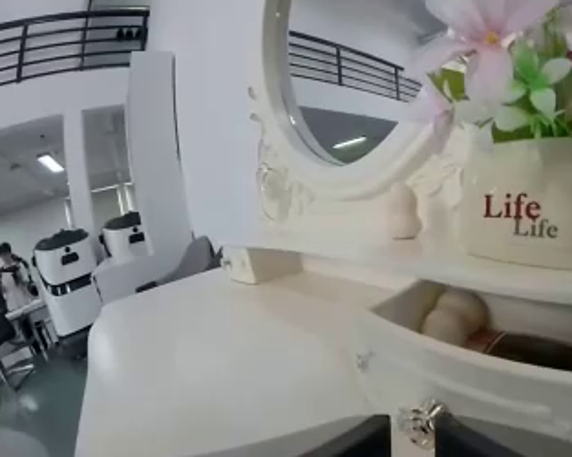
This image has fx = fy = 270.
Okay, how far behind pixel x=521, y=410 does pixel x=315, y=99 sit?
(A) 778 millimetres
(B) 472 millimetres
(B) 472 millimetres
What is the depth value of the flower pot at x=545, y=203?
(A) 103 millimetres
(B) 177 millimetres
(A) 103 millimetres
Does the gap between the lens and pixel x=275, y=196 exceed 1000 millimetres?
(A) No
(B) Yes
(A) No
Tell me the distance from the camera to pixel x=183, y=408.
(A) 225 millimetres
(B) 115 millimetres
(A) 225 millimetres
